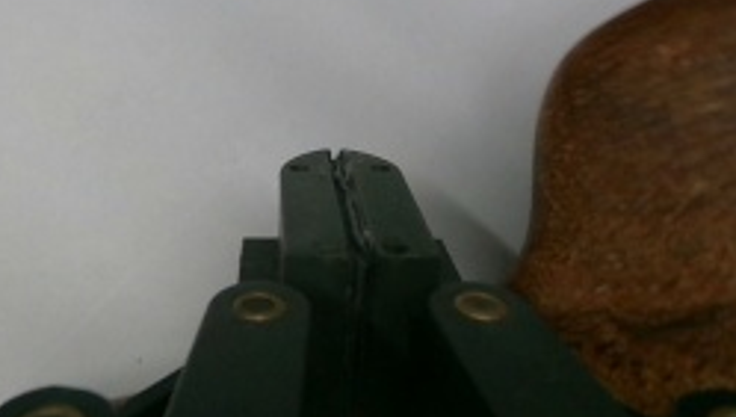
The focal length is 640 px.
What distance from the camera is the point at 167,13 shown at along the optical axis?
5.19 inches

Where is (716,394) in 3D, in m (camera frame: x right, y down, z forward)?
(0.031, 0.017, 0.065)

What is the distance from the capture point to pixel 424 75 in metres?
0.131

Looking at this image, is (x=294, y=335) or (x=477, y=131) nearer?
(x=294, y=335)

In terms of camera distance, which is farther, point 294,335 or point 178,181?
point 178,181

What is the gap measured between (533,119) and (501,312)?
0.066 meters

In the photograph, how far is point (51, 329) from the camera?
117mm

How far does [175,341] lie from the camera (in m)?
0.118

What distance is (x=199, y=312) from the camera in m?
0.119

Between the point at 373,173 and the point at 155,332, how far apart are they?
5.7cm

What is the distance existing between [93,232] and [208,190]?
24 millimetres

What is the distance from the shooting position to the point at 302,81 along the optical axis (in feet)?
0.424

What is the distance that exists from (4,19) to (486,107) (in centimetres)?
10.5

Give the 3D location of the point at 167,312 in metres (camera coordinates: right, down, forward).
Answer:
(-0.038, 0.020, 0.119)

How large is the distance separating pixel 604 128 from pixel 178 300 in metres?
0.078

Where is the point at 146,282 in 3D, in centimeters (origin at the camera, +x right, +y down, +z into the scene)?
(-4.3, 1.4, 12.0)

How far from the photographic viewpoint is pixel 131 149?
12.5 cm

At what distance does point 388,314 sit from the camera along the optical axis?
0.248ft

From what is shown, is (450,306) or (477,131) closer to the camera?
(450,306)

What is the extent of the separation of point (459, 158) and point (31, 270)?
3.40 inches

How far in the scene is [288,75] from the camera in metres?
0.130
